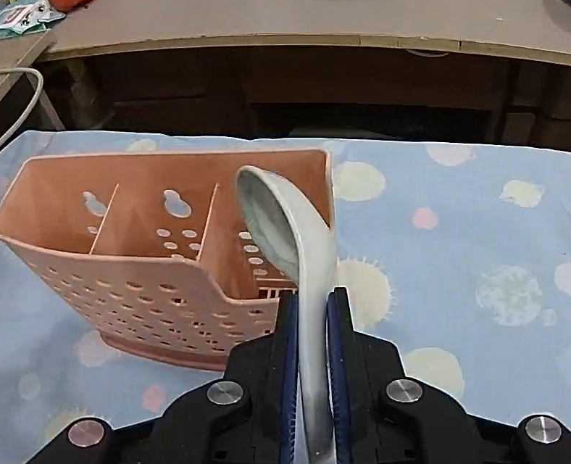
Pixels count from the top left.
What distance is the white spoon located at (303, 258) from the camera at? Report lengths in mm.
129 mm
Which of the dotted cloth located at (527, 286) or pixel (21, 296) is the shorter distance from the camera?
the dotted cloth located at (527, 286)
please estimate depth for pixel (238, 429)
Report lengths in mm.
74 mm
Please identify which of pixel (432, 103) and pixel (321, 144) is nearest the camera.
pixel (321, 144)
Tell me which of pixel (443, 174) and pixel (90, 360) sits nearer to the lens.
pixel (90, 360)
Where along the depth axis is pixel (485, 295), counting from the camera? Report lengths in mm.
304 mm
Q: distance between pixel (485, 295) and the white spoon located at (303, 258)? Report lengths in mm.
228 mm
